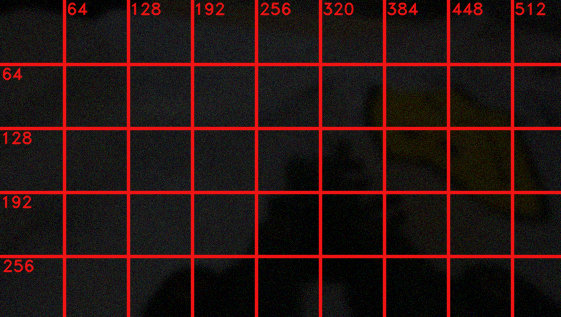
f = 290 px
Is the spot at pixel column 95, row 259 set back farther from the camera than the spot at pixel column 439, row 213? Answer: Yep
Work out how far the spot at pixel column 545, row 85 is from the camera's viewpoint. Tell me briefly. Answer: That's 21.3 centimetres.
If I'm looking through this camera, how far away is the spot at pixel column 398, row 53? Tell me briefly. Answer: It's roughly 25.4 centimetres from the lens.
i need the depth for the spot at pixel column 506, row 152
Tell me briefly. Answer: Approximately 18.9 centimetres.
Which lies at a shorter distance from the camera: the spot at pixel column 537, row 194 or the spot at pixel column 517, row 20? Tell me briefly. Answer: Should be the spot at pixel column 537, row 194.
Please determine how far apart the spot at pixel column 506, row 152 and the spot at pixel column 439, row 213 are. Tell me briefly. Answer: Approximately 6.7 centimetres.
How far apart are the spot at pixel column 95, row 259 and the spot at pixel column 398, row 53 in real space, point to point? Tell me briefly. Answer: Best guess: 29.9 centimetres.
